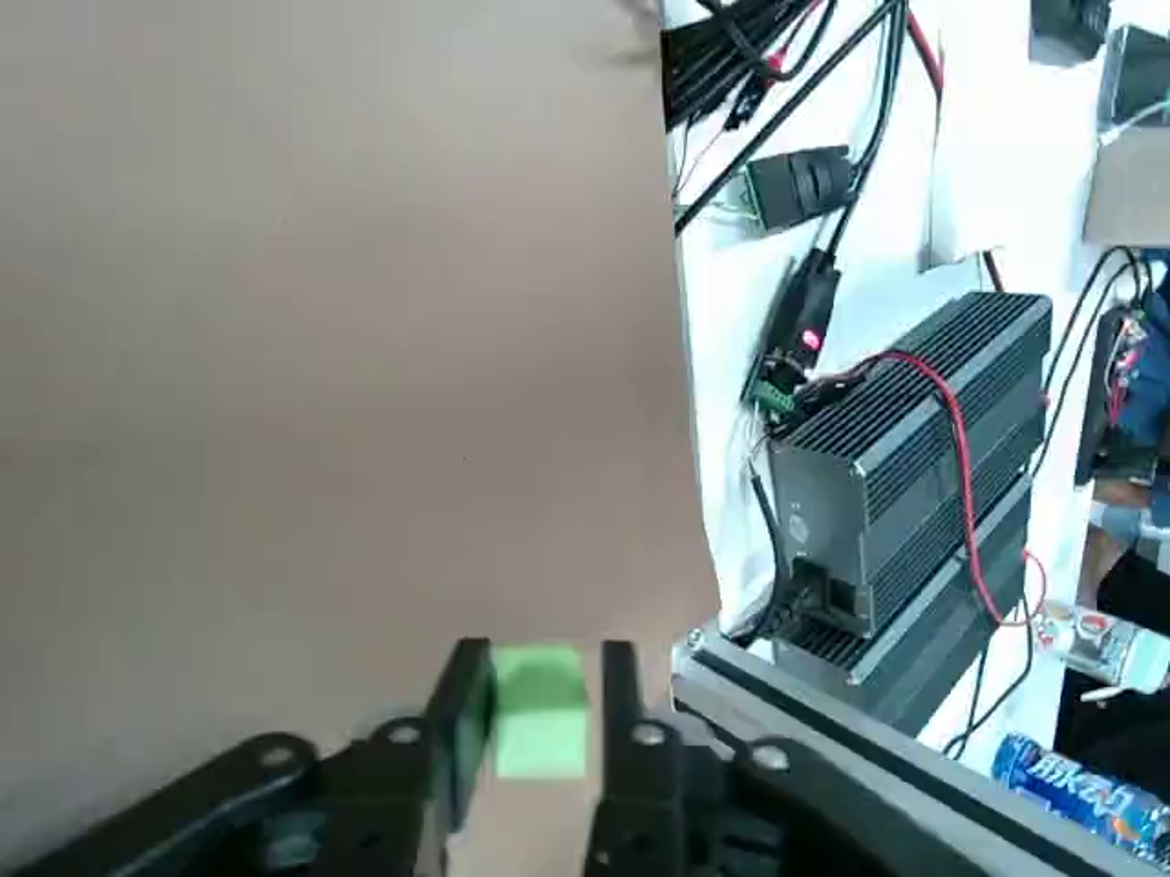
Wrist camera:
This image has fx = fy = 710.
Sanity check: how long is the green cube seen at 540,720 really? Answer: 2.7 centimetres
Does a 3 centimetres opening suffice to grasp the green cube seen at 540,720 across its width? True or false? Answer: true
